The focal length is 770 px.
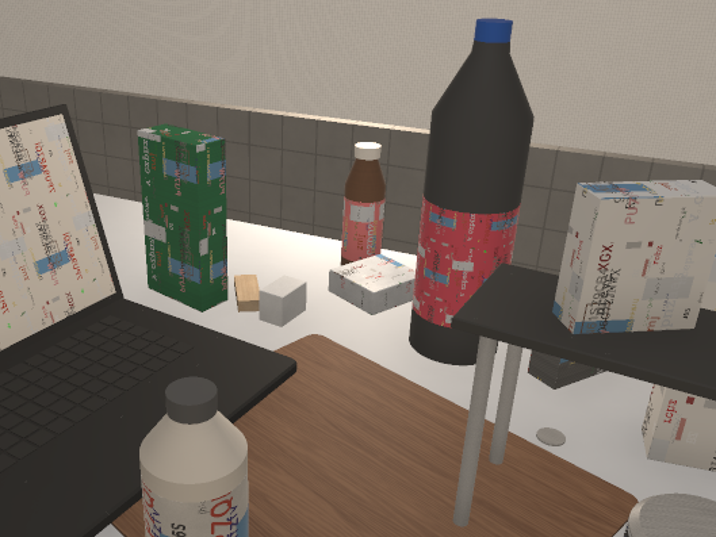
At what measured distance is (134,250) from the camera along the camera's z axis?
0.956 metres

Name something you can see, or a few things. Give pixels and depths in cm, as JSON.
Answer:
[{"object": "bottle", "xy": [363, 206], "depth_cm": 89.7}, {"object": "block", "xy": [282, 300], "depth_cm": 78.4}]

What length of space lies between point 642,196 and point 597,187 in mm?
24

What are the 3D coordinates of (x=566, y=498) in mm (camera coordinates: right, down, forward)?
(153, 170, 582)

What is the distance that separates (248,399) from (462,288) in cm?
22.2

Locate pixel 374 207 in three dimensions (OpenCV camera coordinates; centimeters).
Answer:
(1.8, -7.1, 90.0)

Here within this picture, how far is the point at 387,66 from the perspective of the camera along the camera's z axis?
2.695m

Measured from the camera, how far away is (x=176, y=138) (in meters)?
0.761

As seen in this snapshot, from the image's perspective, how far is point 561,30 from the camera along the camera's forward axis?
257.2cm

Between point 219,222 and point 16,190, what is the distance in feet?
0.673

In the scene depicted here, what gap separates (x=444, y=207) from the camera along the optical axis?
69.6cm

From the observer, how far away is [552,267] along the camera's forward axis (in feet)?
3.259

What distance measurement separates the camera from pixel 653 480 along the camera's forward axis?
2.013 ft

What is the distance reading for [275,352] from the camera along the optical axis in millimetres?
722

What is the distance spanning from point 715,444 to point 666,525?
10.29 inches
